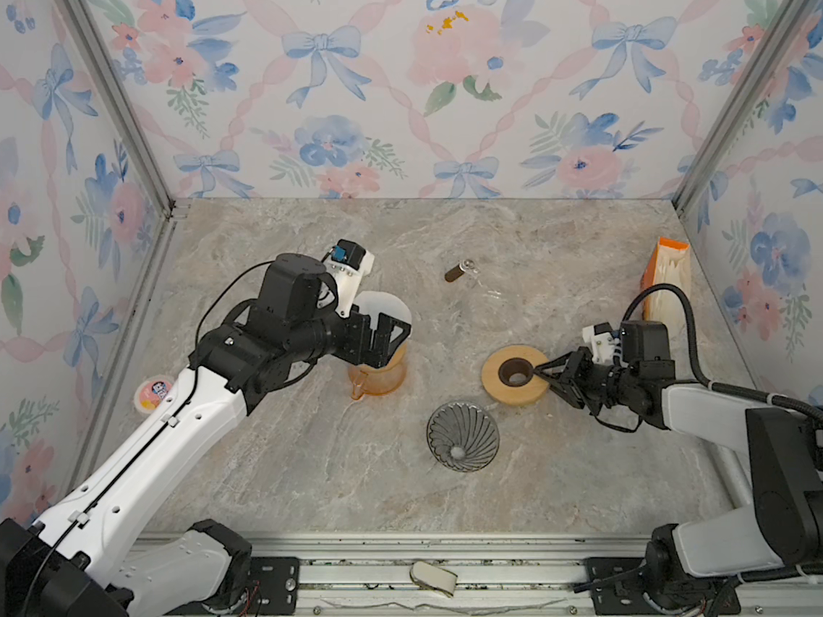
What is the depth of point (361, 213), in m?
1.217
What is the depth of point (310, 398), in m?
0.936
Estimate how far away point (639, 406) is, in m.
0.706
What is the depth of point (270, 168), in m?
1.195
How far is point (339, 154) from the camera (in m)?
1.169
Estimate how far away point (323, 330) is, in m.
0.639
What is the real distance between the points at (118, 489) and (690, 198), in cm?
124.0
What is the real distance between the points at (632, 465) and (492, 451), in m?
0.251
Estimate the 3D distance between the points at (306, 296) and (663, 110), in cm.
88.1
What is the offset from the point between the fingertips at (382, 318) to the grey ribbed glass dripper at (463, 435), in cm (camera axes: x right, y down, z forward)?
12.6, 19.7, 9.5
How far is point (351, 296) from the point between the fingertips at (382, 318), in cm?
10.7
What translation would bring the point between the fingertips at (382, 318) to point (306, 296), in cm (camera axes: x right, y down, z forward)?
-8.0, -4.3, -18.0
